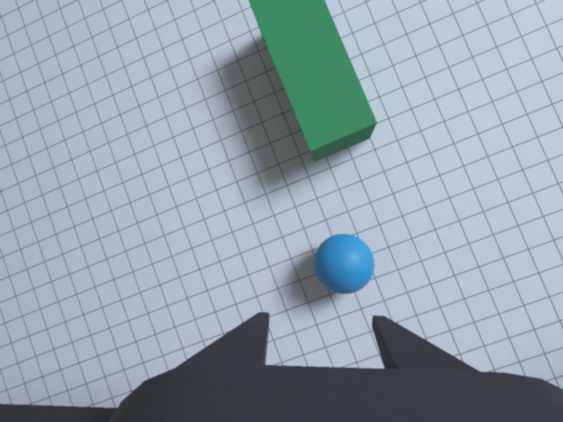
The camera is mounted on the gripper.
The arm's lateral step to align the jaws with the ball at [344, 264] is 0.02 m right.
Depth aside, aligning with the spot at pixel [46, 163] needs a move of 0.21 m left and 0.02 m up.
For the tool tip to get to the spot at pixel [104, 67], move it 0.16 m left, 0.09 m up and 0.21 m forward.
